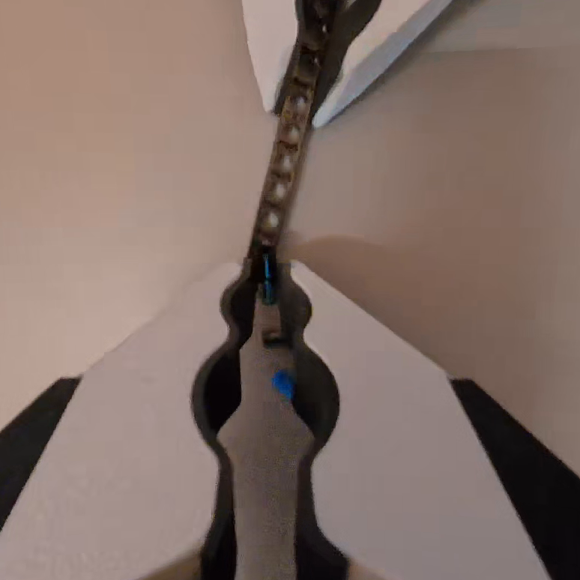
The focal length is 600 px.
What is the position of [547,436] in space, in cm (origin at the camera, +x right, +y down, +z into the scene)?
(7.5, 4.4, 17.8)

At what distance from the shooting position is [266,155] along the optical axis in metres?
0.17

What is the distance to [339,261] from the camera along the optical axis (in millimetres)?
174

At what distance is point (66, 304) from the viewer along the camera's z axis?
0.558ft

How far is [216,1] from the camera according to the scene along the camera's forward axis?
0.17 metres

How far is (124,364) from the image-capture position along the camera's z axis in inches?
3.87

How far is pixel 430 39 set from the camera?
0.17 metres

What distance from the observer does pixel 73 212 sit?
170 millimetres

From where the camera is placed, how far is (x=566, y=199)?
0.580 ft

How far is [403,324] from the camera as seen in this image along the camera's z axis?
0.575 feet

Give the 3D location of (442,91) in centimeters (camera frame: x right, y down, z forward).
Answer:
(4.2, -5.4, 17.5)
